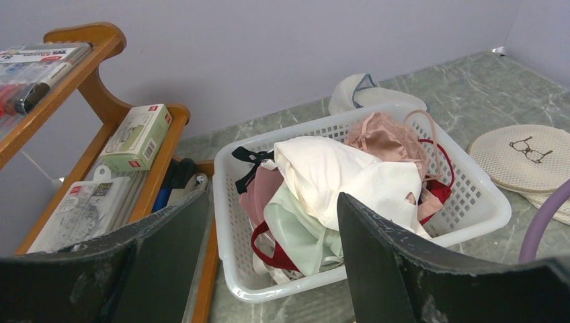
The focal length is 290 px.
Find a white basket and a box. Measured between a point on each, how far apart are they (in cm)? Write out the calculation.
White basket: pixel (474, 214), depth ≈ 37.3 cm
Box: pixel (127, 155), depth ≈ 38.0 cm
Offset in the image plane ≈ 46.0 cm
Depth offset = 38.0 − 37.3 = 0.7 cm
Total distance = √(offset in the image plane² + depth offset²) = √(46.0² + 0.7²) = 46.0 cm
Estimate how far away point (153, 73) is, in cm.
57.2
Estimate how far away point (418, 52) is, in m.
0.714
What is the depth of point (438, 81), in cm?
70.2
